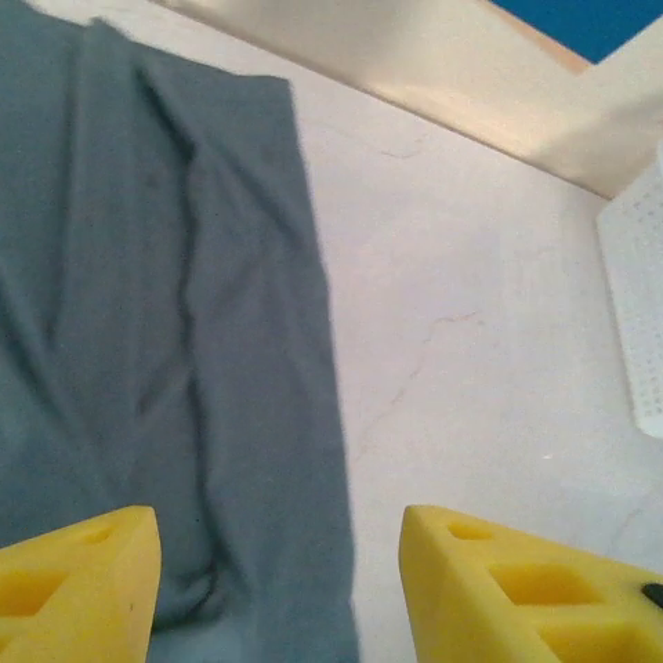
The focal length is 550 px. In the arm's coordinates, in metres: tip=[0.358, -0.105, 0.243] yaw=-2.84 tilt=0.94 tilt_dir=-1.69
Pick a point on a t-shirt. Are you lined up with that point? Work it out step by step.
T-shirt: at (147, 332)
Going straight down, the gripper lands at: (70, 543)
Gap right in the picture ≈ 0.031 m
Gap up in the picture ≈ 0.123 m
Picture right, in the arm's axes = (cos(yaw), sin(yaw)) = (cos(-2.84), sin(-2.84)) = (-0.955, -0.297)
Picture up, in the arm's axes = (-sin(yaw), cos(yaw)) = (0.297, -0.955)
Move = gap right × picture right + gap up × picture up = 0.031 × (-0.955, -0.297) + 0.123 × (0.297, -0.955) = (0.007, -0.127) m
Target = tip + move = (0.358, -0.105) + (0.007, -0.127) = (0.365, -0.232) m
Length of the move = √(0.007² + (-0.127)²) = 0.127 m
Lined up (within 0.02 m)? 0.127 ≥ 0.02, so no
